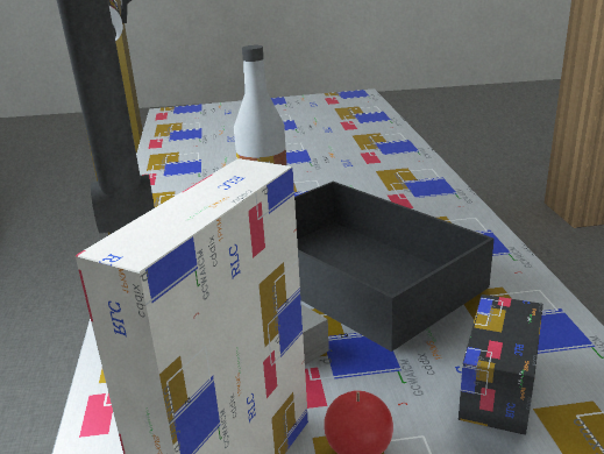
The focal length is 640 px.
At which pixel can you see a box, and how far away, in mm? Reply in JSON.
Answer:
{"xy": [203, 341], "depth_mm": 462}

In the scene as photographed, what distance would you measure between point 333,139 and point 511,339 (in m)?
0.888

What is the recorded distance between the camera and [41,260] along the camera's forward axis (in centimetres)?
238.2

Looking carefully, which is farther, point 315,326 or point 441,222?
point 441,222

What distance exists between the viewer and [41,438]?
154.7 cm

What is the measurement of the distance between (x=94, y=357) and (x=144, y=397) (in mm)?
366

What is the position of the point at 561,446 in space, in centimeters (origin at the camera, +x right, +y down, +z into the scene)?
(24.9, 21.0, 61.6)

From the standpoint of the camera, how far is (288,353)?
58.9 cm

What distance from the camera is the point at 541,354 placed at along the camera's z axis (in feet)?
2.434

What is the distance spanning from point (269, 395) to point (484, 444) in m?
0.222

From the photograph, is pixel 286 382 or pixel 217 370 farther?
pixel 286 382

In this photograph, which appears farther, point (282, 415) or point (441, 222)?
point (441, 222)

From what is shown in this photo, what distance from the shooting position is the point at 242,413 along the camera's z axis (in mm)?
532

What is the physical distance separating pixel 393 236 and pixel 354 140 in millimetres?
522

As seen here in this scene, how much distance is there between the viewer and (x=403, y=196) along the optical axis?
1163 mm

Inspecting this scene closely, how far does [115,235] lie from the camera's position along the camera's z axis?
17.11 inches

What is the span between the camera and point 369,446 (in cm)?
58.0

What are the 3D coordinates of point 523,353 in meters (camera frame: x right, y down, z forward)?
(0.216, 0.123, 0.629)
